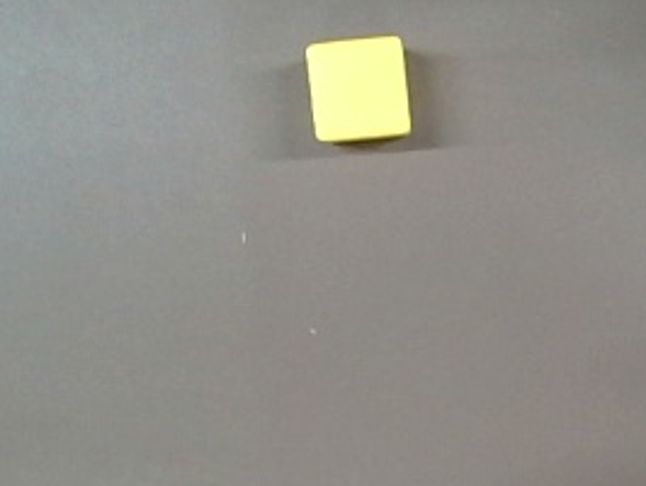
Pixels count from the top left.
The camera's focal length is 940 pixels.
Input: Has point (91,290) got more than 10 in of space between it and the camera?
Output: Yes.
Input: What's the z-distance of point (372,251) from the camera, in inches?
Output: Approx. 21.8 in.
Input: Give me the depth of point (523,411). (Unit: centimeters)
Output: Approx. 55.0 cm.
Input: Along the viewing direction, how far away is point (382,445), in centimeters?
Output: Approx. 56.1 cm.
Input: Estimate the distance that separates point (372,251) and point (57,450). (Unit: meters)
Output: Approx. 0.229 m.
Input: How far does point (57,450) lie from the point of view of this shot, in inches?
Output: Approx. 23.0 in.
